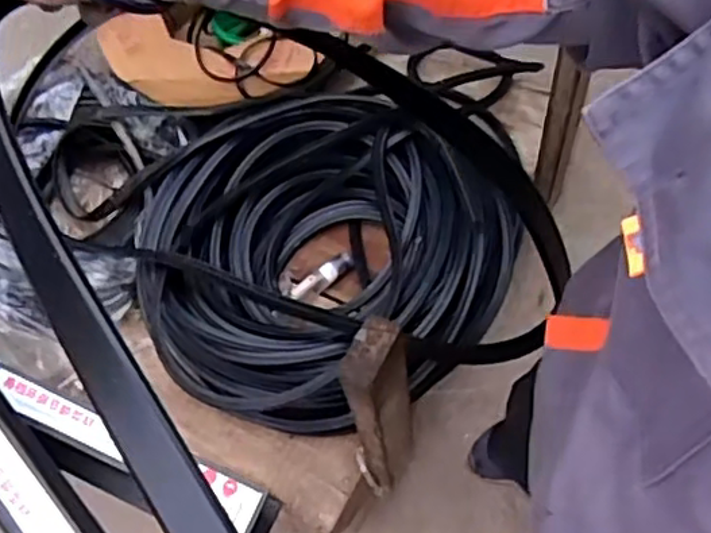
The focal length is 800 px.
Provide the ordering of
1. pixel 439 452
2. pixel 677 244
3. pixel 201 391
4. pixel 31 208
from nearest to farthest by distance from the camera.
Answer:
pixel 677 244, pixel 31 208, pixel 201 391, pixel 439 452

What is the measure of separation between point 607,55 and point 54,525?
493 mm

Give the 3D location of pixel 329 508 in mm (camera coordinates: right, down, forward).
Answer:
(-40, 358, 1175)

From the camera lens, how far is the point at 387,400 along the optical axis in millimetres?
875

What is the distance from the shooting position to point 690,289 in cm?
26.1

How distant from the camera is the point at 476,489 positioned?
4.541ft

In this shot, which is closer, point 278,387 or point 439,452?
point 278,387

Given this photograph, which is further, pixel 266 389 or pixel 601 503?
pixel 266 389

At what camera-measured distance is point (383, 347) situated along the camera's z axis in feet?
2.578

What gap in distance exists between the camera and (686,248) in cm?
26.1

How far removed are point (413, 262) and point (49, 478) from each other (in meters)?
0.711

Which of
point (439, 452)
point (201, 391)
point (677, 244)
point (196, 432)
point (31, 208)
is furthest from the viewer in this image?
point (439, 452)

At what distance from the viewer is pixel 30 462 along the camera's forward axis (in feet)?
1.985

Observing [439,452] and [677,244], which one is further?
[439,452]

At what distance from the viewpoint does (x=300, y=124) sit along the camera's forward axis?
1.347 meters

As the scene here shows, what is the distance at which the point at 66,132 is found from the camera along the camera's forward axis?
1402 mm

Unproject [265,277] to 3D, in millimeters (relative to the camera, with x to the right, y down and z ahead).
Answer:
(-157, 20, 1359)

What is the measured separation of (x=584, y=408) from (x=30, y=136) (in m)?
1.234

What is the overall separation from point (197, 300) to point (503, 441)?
491mm

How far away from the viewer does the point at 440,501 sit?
4.519ft

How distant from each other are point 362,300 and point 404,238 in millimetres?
118

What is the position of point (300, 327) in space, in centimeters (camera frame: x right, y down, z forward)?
(-8.4, 9.1, 118.1)

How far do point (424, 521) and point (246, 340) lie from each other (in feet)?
1.555
